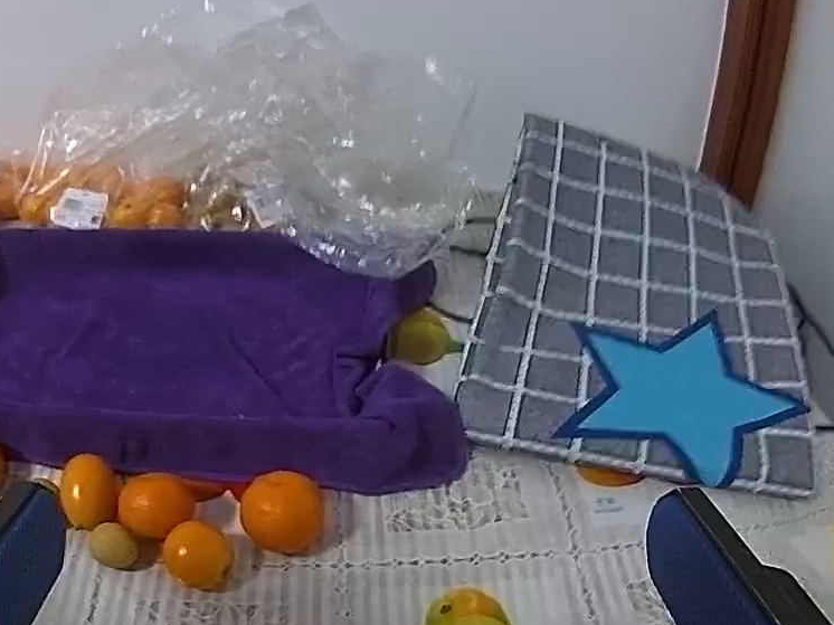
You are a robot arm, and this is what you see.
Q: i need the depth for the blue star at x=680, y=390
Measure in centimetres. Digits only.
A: 40.5
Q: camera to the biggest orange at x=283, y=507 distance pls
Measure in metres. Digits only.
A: 0.323
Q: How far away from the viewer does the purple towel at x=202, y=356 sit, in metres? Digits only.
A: 0.456
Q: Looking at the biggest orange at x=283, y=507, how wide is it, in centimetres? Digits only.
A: 4.2
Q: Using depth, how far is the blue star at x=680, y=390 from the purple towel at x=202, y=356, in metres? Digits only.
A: 0.316
